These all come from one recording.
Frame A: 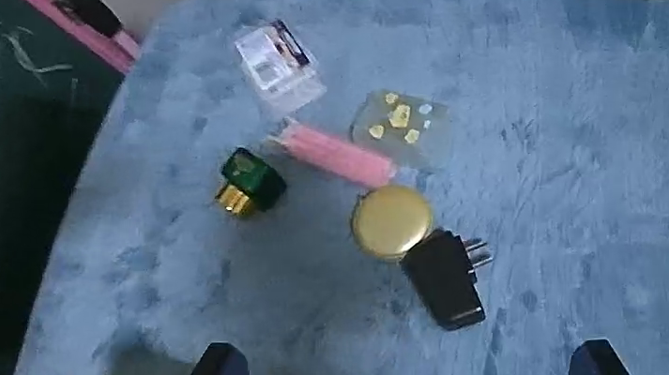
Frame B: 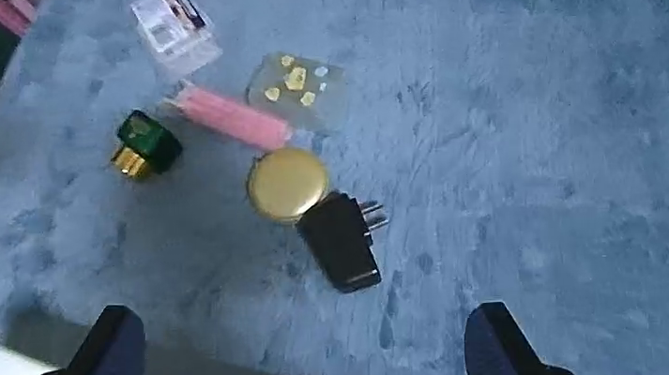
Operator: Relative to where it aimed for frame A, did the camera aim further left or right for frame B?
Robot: right
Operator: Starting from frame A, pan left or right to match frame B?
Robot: right
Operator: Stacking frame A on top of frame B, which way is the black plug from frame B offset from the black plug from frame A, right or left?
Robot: left
